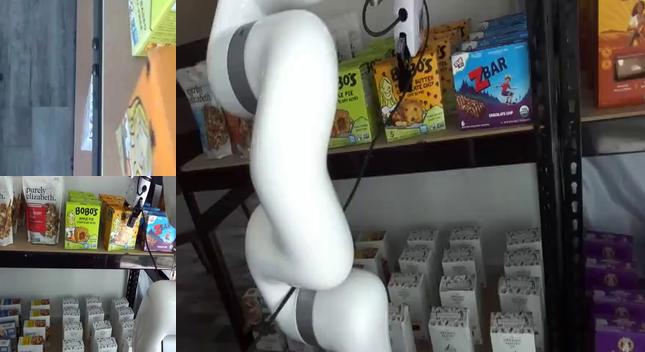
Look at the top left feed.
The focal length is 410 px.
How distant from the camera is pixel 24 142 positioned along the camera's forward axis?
37.96 inches

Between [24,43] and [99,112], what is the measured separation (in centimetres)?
77.5

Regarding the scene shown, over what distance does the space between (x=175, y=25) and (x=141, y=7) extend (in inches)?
1.13

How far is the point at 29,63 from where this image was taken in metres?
1.02

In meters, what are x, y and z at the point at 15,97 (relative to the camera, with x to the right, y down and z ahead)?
(-0.170, 0.024, 0.995)

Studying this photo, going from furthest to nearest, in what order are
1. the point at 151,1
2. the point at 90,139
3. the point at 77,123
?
the point at 77,123, the point at 90,139, the point at 151,1

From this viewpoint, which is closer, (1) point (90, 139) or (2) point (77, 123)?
(1) point (90, 139)

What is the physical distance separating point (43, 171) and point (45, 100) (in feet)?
0.56

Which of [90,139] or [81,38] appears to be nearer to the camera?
[90,139]

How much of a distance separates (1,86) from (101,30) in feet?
2.41

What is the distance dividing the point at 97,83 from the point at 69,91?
71.3 cm

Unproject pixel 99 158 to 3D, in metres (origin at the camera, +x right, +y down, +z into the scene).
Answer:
(0.007, 0.048, 0.278)

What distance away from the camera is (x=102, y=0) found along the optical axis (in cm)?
31.2

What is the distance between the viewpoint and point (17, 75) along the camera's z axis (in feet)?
3.32

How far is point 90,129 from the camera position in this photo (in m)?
0.72

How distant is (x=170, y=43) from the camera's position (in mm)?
251

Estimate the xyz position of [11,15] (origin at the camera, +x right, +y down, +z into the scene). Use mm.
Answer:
(-189, -179, 1058)

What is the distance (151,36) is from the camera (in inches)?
9.45

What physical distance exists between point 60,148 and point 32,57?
0.773ft

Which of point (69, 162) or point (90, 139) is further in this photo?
point (69, 162)

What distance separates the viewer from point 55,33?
1048 millimetres

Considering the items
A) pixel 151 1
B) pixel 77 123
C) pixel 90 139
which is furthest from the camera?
pixel 77 123

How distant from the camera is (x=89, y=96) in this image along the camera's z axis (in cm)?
78.8
